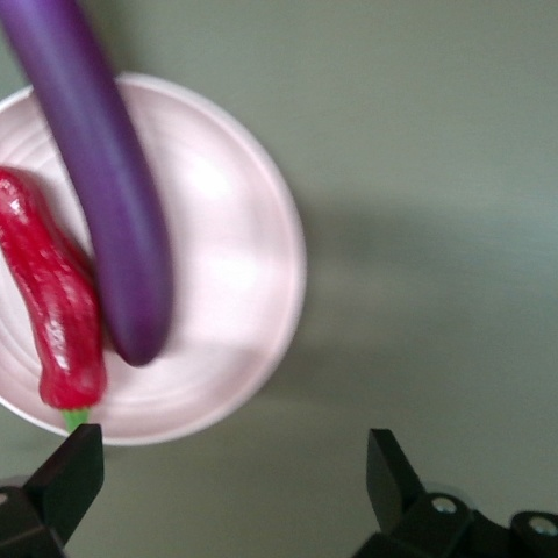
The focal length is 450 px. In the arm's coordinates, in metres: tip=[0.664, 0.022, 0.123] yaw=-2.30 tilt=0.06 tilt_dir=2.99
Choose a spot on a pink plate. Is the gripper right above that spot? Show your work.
Pink plate: pixel (230, 212)
Where the gripper would land: (240, 369)
Gap right in the image ≈ -0.002 m
Gap up in the image ≈ 0.089 m
Image right, in the arm's axes = (cos(yaw), sin(yaw)) = (cos(-2.30), sin(-2.30)) = (-0.666, -0.746)
Image up, in the arm's axes = (-sin(yaw), cos(yaw)) = (0.746, -0.666)
Move = gap right × image right + gap up × image up = -0.002 × (-0.666, -0.746) + 0.089 × (0.746, -0.666) = (0.068, -0.058) m
Target = tip + move = (0.664, 0.022) + (0.068, -0.058) = (0.732, -0.036) m
Distance to move = √(0.068² + (-0.058)²) = 0.089 m
Lined up (within 0.02 m)? 0.089 ≥ 0.02, so no
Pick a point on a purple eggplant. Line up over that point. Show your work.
Purple eggplant: pixel (52, 40)
Where the gripper would land: (240, 369)
Gap right in the image ≈ -0.070 m
Gap up in the image ≈ 0.160 m
Image right, in the arm's axes = (cos(yaw), sin(yaw)) = (cos(-2.30), sin(-2.30)) = (-0.666, -0.746)
Image up, in the arm's axes = (-sin(yaw), cos(yaw)) = (0.746, -0.666)
Move = gap right × image right + gap up × image up = -0.070 × (-0.666, -0.746) + 0.160 × (0.746, -0.666) = (0.166, -0.054) m
Target = tip + move = (0.664, 0.022) + (0.166, -0.054) = (0.830, -0.032) m
Distance to move = √(0.166² + (-0.054)²) = 0.175 m
Already lined up (within 0.02 m)? 0.175 ≥ 0.02, so no
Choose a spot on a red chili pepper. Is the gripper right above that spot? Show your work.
Red chili pepper: pixel (47, 264)
Where the gripper would land: (240, 369)
Gap right in the image ≈ -0.096 m
Gap up in the image ≈ 0.065 m
Image right, in the arm's axes = (cos(yaw), sin(yaw)) = (cos(-2.30), sin(-2.30)) = (-0.666, -0.746)
Image up, in the arm's axes = (-sin(yaw), cos(yaw)) = (0.746, -0.666)
Move = gap right × image right + gap up × image up = -0.096 × (-0.666, -0.746) + 0.065 × (0.746, -0.666) = (0.112, 0.028) m
Target = tip + move = (0.664, 0.022) + (0.112, 0.028) = (0.776, 0.050) m
Distance to move = √(0.112² + 0.028²) = 0.115 m
Lined up (within 0.02 m)? 0.115 ≥ 0.02, so no
